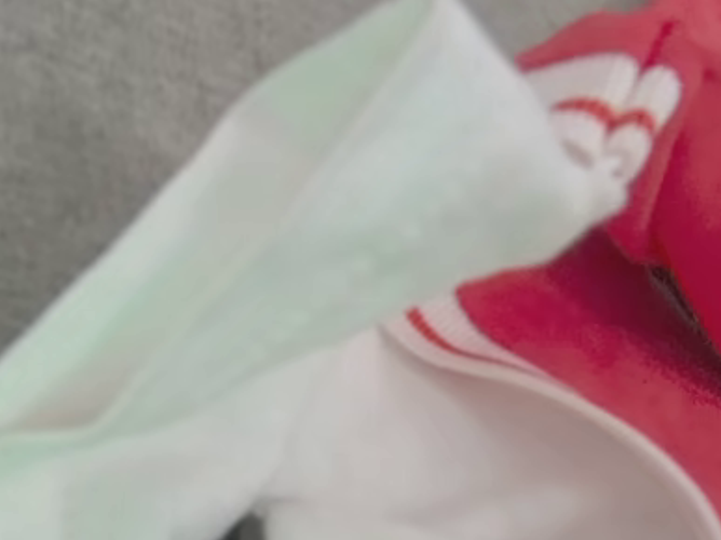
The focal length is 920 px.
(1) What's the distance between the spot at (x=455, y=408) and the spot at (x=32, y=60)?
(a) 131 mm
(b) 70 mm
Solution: b
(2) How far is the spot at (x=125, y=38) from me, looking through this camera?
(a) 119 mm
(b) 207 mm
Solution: a
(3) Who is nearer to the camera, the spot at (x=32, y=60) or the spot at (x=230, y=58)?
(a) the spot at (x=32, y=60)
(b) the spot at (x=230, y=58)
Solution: a
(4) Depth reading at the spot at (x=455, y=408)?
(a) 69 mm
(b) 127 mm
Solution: b
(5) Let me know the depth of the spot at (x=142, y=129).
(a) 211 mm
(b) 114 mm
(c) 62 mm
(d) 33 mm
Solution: b
